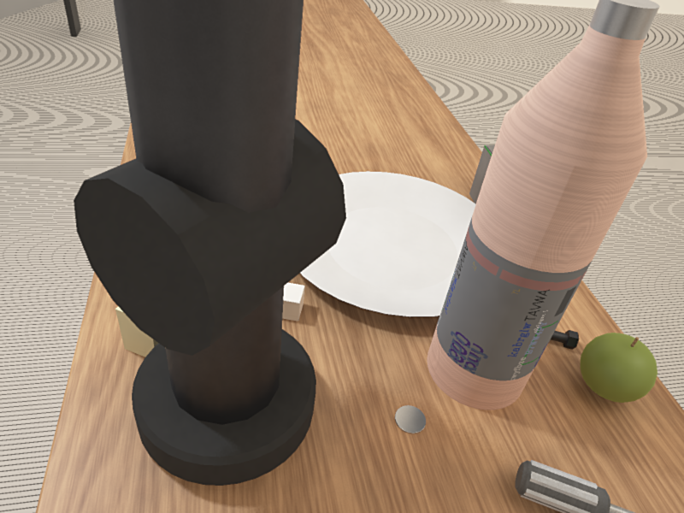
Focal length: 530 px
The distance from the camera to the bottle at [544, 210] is 32.2 cm.
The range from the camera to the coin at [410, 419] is 42.8 cm.
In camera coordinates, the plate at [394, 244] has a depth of 60.2 cm.
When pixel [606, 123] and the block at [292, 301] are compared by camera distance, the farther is the block at [292, 301].
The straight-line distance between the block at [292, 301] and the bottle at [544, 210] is 24.5 cm.
